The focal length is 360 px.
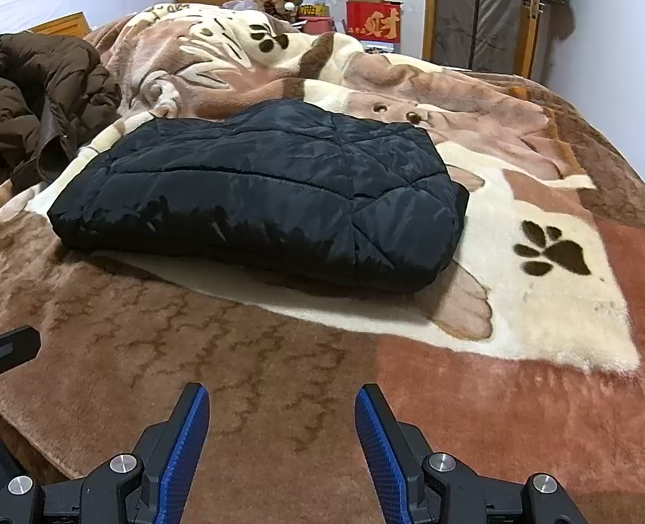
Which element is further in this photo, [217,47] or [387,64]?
[387,64]

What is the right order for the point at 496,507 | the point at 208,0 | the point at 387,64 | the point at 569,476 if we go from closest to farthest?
the point at 496,507, the point at 569,476, the point at 387,64, the point at 208,0

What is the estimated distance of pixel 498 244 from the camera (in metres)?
0.444

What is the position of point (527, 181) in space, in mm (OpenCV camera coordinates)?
(358, -148, 550)

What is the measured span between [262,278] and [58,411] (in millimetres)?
255

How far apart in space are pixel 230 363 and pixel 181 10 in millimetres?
982

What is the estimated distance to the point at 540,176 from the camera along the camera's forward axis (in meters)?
0.580

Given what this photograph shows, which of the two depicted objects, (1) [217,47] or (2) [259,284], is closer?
(2) [259,284]

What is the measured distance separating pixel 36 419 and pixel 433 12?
3134 millimetres

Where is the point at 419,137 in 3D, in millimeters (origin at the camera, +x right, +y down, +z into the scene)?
(133, -170, 459)

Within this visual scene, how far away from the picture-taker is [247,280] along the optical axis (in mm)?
394

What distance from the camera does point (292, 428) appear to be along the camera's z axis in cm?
25.9

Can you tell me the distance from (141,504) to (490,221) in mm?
507

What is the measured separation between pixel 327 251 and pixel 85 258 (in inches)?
12.80

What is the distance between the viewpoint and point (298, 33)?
88.2 centimetres

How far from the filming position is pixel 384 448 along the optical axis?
0.085 m

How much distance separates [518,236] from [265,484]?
43.2cm

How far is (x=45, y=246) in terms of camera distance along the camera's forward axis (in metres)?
0.438

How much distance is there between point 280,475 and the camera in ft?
0.749

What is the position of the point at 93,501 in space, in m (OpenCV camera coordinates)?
(-0.048, 0.050, 0.053)

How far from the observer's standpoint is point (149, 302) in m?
0.361

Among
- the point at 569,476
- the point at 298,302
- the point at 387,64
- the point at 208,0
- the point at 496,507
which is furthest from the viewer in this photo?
the point at 208,0

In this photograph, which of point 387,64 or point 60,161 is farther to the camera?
point 387,64
